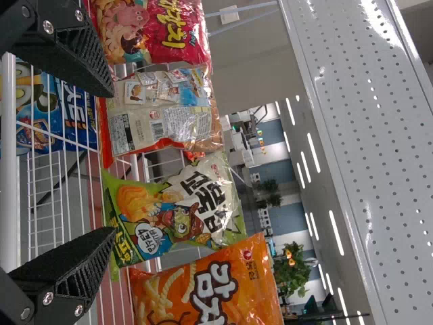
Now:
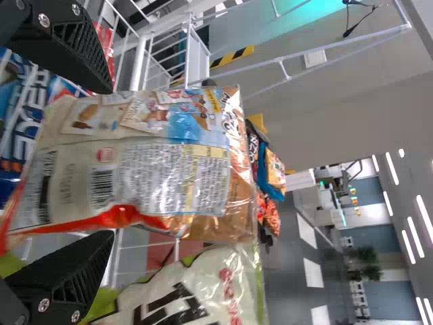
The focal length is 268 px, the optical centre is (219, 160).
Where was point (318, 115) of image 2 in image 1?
[234, 69]
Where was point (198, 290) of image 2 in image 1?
[205, 173]
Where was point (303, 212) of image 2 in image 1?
hidden
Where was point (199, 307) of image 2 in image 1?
[208, 178]
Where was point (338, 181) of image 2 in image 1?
[247, 125]
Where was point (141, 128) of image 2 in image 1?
[168, 99]
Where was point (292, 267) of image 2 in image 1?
hidden
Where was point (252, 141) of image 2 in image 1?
hidden
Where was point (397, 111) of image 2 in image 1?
[292, 66]
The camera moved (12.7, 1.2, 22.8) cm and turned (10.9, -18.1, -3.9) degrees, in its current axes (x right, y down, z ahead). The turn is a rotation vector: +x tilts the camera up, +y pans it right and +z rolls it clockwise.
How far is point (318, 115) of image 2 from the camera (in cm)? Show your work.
Match in image 1: (234, 69)
Lens distortion: small
With the camera's turn undone = (234, 69) rotated by (-10.9, 18.1, 3.9) degrees = (326, 123)
Shift in x = 326 - 318 = 8 px, too small to triangulate
Estimated depth ≈ 149.2 cm
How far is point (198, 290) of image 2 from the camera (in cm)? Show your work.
Match in image 1: (205, 173)
Lens distortion: small
With the camera's turn undone = (205, 173) rotated by (-10.9, 18.1, 3.9) degrees = (290, 229)
Shift in x = 290 - 198 = 92 px
Pixels from centre = 290 - 219 = 71 px
Depth = (focal length * move right - pixels from centre * move ahead) / shift = (268 * 12.7 - 71 * 22.8) / 92 = (3403.6 - 1618.8) / 92 = 1784.8 / 92 = 19.4 cm
